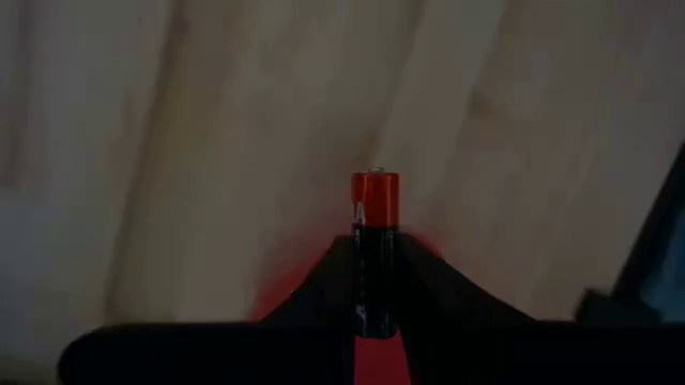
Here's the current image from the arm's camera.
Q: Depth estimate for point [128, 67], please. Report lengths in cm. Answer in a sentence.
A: The depth of point [128, 67] is 19.7 cm.
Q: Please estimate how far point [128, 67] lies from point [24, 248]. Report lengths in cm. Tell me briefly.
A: Straight-line distance, point [128, 67] to point [24, 248]: 13.0 cm.
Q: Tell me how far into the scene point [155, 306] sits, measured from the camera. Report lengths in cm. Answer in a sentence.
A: The depth of point [155, 306] is 22.3 cm.
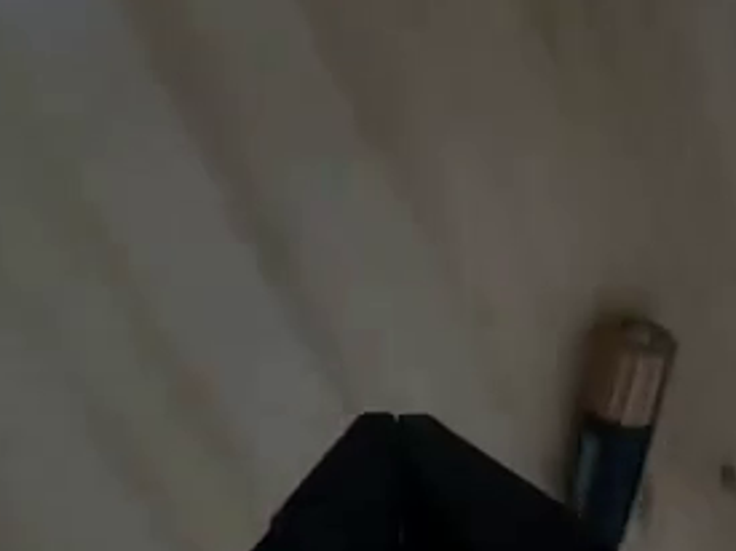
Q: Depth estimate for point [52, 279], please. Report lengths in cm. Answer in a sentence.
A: The depth of point [52, 279] is 16.6 cm.
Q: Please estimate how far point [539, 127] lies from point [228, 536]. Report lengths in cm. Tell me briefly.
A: Straight-line distance, point [539, 127] to point [228, 536]: 11.2 cm.
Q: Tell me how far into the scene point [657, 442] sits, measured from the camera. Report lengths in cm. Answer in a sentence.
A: The depth of point [657, 442] is 18.8 cm.
